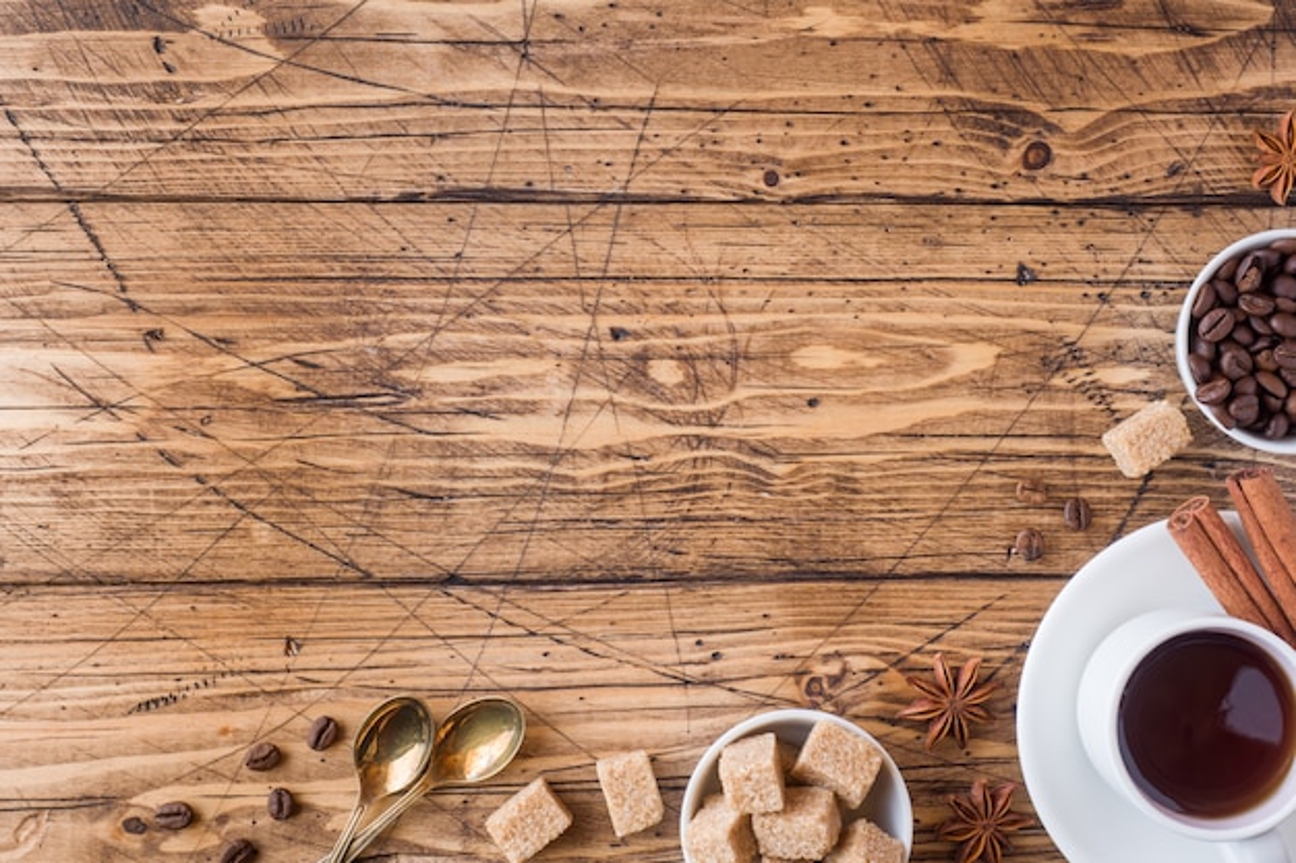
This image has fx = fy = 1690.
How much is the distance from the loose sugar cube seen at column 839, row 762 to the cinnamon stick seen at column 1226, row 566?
Somewhere around 141 mm.
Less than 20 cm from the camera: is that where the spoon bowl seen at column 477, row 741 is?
No
